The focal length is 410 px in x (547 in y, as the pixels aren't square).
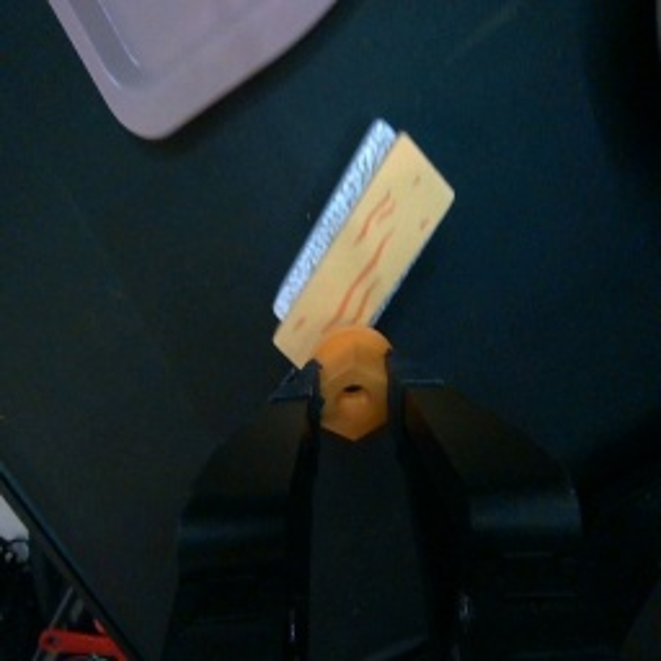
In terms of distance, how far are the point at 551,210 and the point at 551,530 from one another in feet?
0.451

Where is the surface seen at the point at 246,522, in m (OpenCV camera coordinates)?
(-0.015, 0.026, 0.072)

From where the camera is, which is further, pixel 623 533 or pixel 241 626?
pixel 623 533

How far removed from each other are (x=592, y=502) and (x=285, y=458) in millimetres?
193

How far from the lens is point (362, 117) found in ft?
0.570

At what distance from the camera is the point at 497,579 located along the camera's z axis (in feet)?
0.231

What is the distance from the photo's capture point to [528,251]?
0.181 m

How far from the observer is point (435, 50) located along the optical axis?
0.167 metres

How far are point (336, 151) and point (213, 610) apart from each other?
0.478ft

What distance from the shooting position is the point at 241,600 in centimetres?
7.0

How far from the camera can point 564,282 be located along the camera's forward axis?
184 mm

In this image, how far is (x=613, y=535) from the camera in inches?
8.16

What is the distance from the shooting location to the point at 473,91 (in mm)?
169

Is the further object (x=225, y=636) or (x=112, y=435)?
(x=112, y=435)

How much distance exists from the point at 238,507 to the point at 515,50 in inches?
6.70

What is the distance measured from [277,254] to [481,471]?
0.132m

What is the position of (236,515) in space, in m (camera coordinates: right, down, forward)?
(-0.017, 0.025, 0.072)

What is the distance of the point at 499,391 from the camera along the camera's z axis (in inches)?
7.69

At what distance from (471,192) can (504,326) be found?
0.050 metres

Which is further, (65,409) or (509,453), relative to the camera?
(65,409)

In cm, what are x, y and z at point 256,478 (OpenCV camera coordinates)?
(-1.5, 2.2, 8.0)
